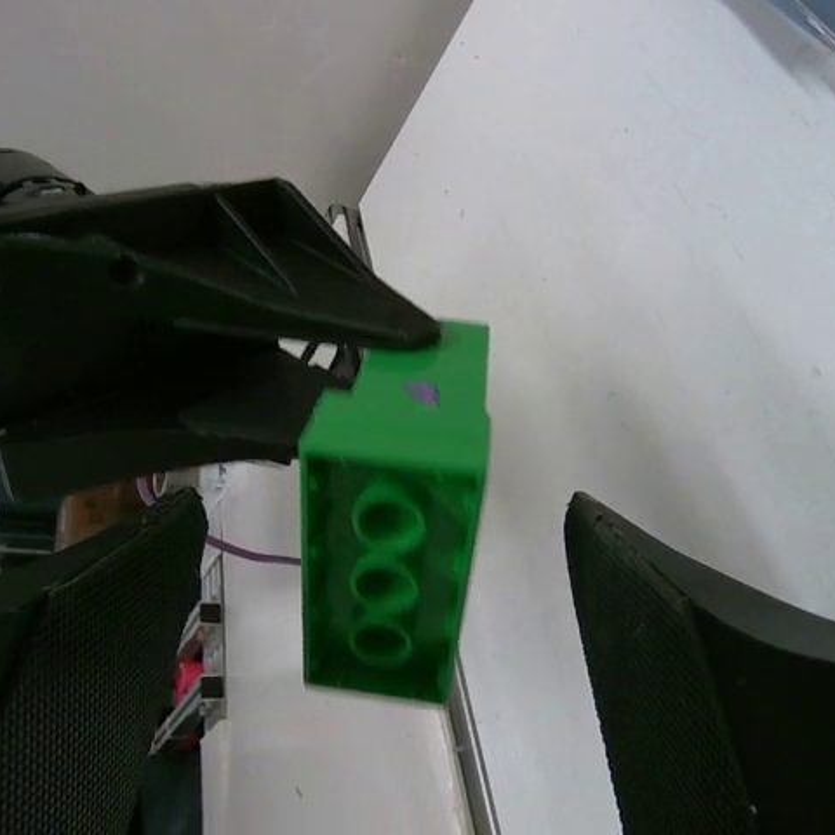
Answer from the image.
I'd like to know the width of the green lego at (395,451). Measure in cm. around 3.1 cm
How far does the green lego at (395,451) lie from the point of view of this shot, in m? around 0.114 m
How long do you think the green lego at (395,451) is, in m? around 0.082 m
